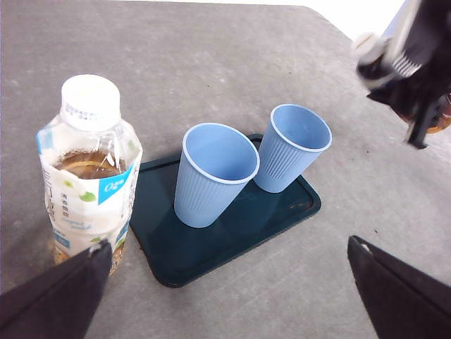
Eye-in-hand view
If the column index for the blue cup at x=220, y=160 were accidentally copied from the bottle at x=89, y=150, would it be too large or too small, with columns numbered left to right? too small
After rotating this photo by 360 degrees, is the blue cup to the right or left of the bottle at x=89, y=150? right
